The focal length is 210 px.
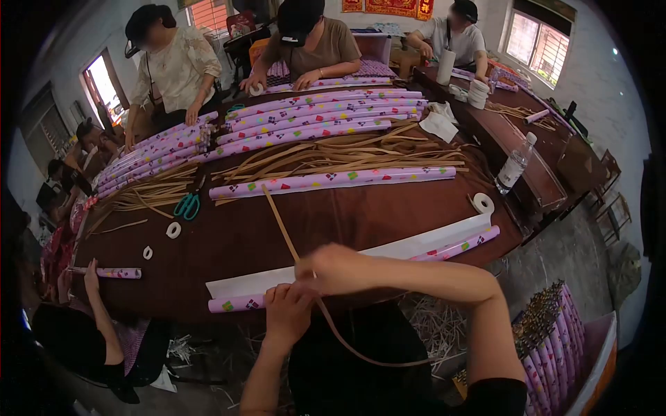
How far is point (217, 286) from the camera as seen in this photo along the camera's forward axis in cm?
36.9

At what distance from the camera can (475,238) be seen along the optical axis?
1.360 feet

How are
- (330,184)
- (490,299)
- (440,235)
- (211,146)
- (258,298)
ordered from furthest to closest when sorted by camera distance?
(211,146) → (330,184) → (440,235) → (258,298) → (490,299)

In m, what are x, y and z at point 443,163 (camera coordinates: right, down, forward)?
(0.325, -0.133, 0.557)

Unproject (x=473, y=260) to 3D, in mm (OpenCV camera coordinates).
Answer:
(329, 122, 410)

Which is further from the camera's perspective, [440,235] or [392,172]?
[392,172]

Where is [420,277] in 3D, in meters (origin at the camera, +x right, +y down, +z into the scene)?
(0.121, 0.095, 0.266)

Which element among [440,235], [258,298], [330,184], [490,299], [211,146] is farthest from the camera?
[211,146]

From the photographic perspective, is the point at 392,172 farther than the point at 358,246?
Yes

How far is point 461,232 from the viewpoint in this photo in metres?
0.44

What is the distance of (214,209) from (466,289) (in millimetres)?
598

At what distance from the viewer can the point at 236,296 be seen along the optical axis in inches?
14.52

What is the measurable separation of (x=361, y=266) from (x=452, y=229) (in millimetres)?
300

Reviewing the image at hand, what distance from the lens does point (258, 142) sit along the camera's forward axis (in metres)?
0.63

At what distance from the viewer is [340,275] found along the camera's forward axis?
0.898 feet

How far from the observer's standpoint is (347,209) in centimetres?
50.2

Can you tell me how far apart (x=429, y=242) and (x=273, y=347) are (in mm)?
381

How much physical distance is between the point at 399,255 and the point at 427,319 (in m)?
0.86

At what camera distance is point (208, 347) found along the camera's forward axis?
0.78 meters

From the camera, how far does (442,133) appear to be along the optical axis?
66.4 cm

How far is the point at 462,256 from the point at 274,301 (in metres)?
0.41

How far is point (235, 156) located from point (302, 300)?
19.67 inches

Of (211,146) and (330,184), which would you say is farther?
(211,146)
